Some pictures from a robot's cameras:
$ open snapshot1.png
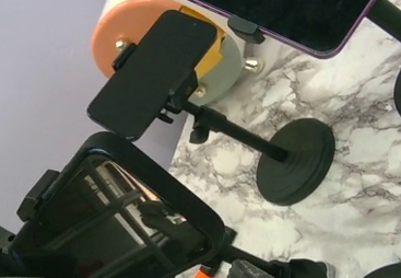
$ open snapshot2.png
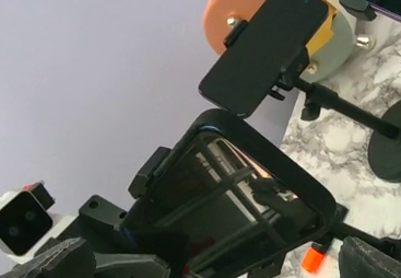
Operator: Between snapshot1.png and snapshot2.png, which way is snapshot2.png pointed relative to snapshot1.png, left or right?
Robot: left
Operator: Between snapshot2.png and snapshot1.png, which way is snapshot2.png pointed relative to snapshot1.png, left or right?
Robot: left
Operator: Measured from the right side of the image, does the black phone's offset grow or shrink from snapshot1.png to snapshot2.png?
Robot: shrink
